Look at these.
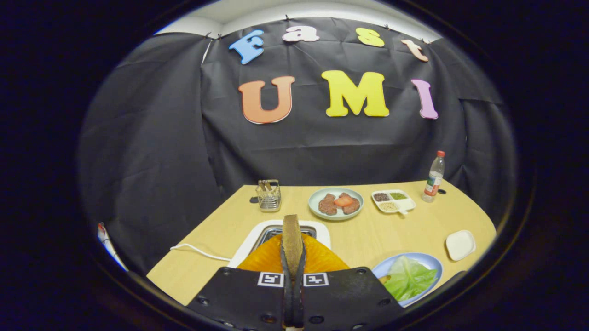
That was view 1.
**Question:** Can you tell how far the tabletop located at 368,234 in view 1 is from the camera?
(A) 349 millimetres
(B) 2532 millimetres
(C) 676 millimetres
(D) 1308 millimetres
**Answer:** A

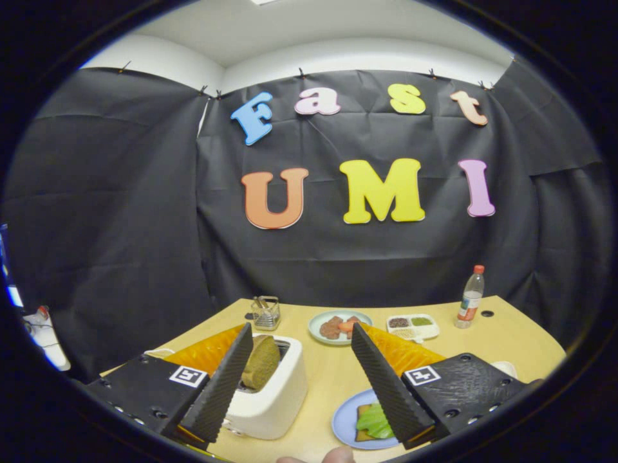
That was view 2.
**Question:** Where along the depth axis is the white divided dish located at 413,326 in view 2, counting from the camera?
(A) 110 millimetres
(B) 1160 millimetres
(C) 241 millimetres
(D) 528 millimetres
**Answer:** D

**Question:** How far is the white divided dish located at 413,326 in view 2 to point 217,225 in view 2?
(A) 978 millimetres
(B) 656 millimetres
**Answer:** A

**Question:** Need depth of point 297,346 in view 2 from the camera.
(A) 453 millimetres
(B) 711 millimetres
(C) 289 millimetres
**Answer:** C

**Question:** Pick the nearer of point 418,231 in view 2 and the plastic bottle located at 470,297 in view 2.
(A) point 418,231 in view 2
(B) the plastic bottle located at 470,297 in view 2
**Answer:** B

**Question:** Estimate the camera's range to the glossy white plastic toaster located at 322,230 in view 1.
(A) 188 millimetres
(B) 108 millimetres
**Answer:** A

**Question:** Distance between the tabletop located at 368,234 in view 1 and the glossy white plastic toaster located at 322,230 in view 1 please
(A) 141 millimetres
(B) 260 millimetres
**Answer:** B

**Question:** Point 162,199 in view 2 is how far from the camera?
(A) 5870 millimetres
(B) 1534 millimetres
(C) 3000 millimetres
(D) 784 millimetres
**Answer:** D

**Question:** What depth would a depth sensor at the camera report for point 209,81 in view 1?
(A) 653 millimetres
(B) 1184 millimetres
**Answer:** A

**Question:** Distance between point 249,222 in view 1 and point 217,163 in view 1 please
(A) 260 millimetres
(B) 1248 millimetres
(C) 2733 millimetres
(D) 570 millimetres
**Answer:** D

